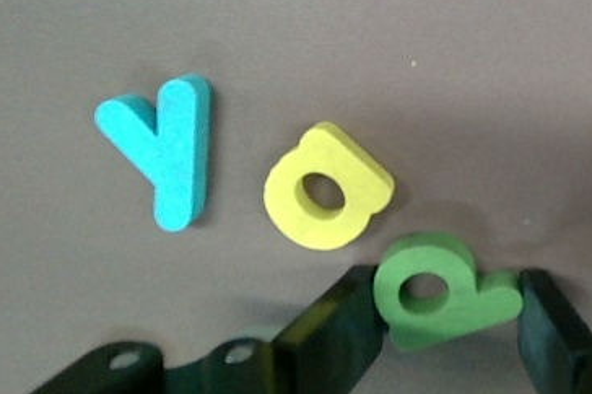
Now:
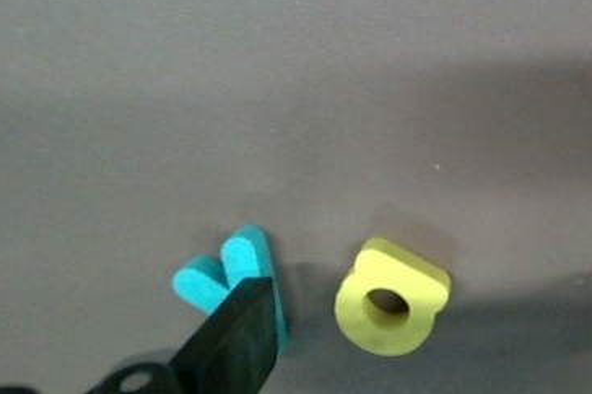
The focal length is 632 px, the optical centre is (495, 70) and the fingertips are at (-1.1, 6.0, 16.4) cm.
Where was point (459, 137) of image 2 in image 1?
[444, 39]
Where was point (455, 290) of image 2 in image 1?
[396, 198]
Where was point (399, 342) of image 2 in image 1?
[324, 235]
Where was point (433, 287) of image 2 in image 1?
[376, 186]
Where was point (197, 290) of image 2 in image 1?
[122, 129]
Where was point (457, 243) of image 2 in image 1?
[410, 151]
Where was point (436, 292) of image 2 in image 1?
[378, 191]
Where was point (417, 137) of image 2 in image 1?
[398, 31]
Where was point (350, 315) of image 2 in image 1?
[279, 194]
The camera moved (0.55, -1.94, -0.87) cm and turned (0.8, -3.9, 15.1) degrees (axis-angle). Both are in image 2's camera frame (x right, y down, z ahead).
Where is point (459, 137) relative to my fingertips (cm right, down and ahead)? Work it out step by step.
Same point in image 1: (444, 39)
Lens distortion: small
With the camera's turn undone = (444, 39) rotated by (-0.8, 3.9, -15.1) degrees = (482, 57)
Parallax in y = 57 − 137 = -80 px
Pixels from centre = 57 − 70 = -13 px
Depth = (focal length × move down − pixels from centre × move ahead) / parallax = (632 × (-1.94) − (-13) × (-0.87)) / (-80) = (-1226.08 − 11.31) / (-80) = -1237.39 / (-80) = 15.5 cm
Right of the camera = (x − centre x) × depth / focal length = (459 − 495) × 15.5 / 632 = -0.9 cm
Down from the camera = (y − centre y) × depth / focal length = (137 − 70) × 15.5 / 632 = 1.6 cm
Offset = (right, down, depth) − fingertips = (-0.9, 1.6, 15.5) − (-1.1, 6.0, 16.4) = (0.2, -4.4, -0.9) cm
Between the fingers? no
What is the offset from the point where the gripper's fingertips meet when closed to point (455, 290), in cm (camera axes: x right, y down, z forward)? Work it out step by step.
Same point in image 1: (396, 198)
Lens distortion: small
With the camera's turn undone = (396, 198) rotated by (-0.8, 3.9, -15.1) degrees = (477, 222)
Parallax in y = 222 − 290 = -68 px
Pixels from centre = 222 − 70 = 152 px
Depth = (focal length × move down − pixels from centre × move ahead) / parallax = (632 × (-1.94) − 152 × (-0.87)) / (-68) = (-1226.08 − (-132.24)) / (-68) = -1093.84 / (-68) = 16.1 cm
Right of the camera = (x − centre x) × depth / focal length = (455 − 495) × 16.1 / 632 = -1.0 cm
Down from the camera = (y − centre y) × depth / focal length = (290 − 70) × 16.1 / 632 = 5.6 cm
Offset = (right, down, depth) − fingertips = (-1.0, 5.6, 16.1) − (-1.1, 6.0, 16.4) = (0.1, -0.4, -0.3) cm
Between the fingers? yes
